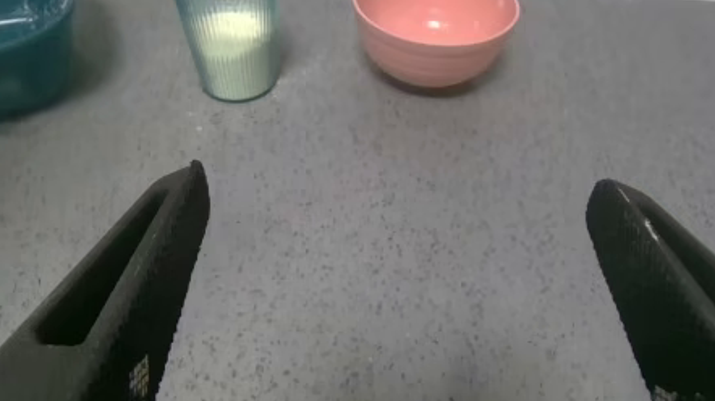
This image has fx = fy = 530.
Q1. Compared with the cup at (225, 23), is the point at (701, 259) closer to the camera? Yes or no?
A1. Yes

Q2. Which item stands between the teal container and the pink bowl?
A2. A ribbed, see-through cup stands between them.

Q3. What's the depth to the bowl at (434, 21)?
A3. Approx. 53.6 cm

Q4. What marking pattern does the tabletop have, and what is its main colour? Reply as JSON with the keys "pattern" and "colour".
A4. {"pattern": "speckled", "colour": "gray"}

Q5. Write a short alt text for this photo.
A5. A robot gripper's two dark fingers reach over a speckled gray surface with a few colorful containers at the far side.

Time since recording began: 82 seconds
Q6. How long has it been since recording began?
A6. It has been 82 seconds since recording began.

